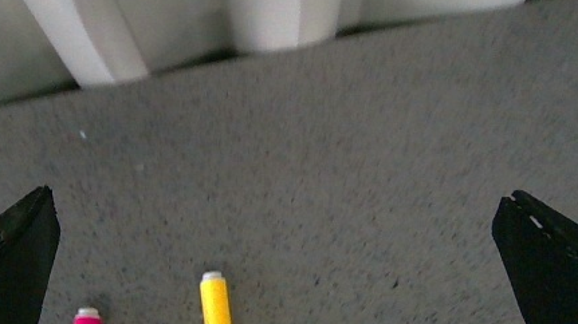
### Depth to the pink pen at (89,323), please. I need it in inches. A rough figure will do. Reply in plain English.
It's roughly 13 inches from the lens.

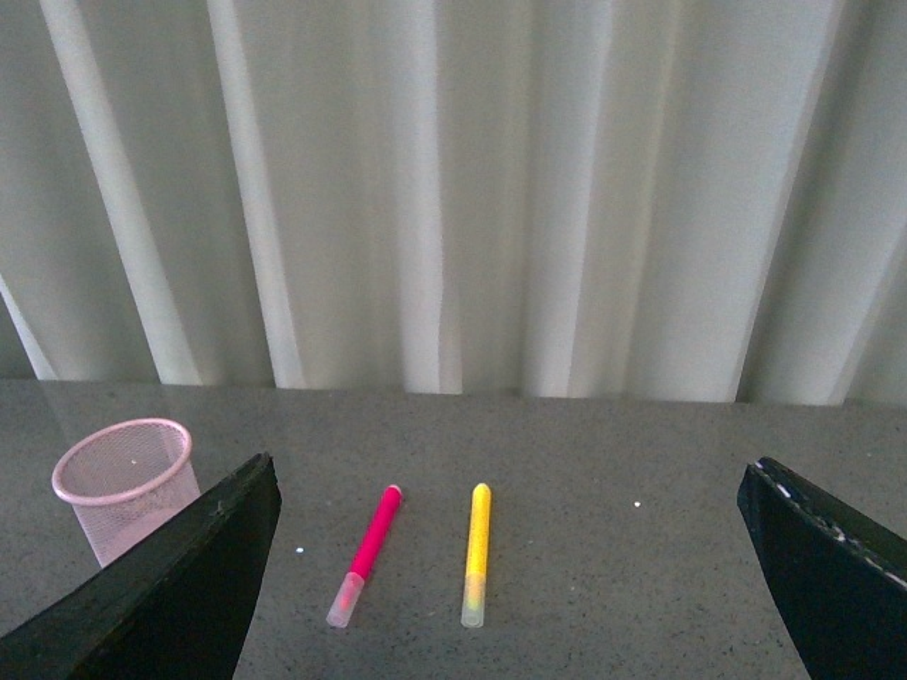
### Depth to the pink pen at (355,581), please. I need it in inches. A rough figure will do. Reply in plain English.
It's roughly 16 inches from the lens.

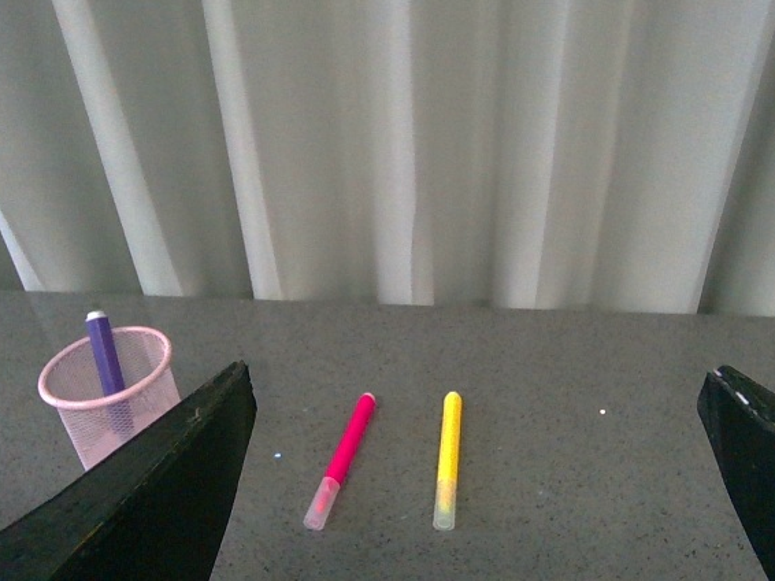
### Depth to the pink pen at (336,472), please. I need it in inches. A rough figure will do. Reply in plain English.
It's roughly 17 inches from the lens.

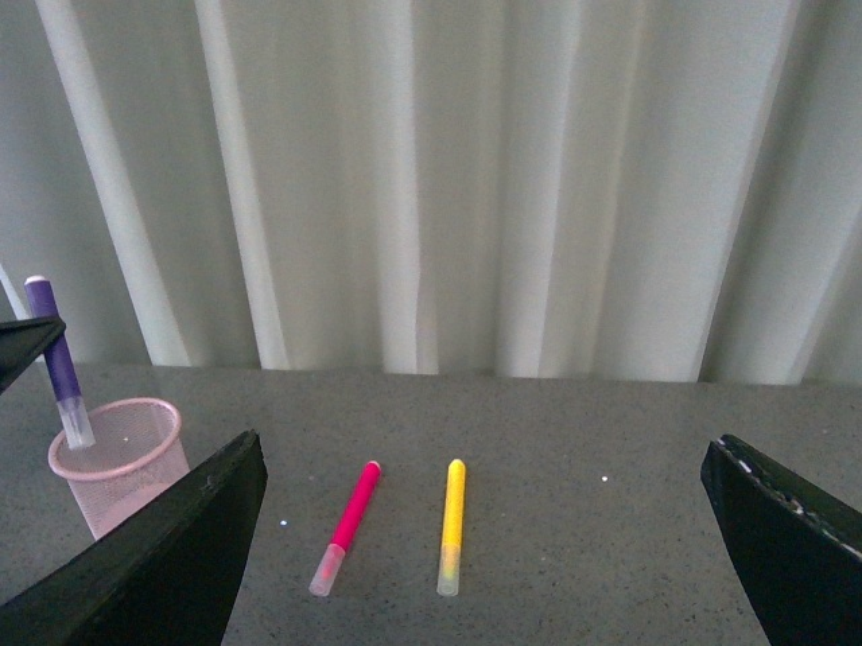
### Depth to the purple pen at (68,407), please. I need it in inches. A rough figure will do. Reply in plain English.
It's roughly 13 inches from the lens.

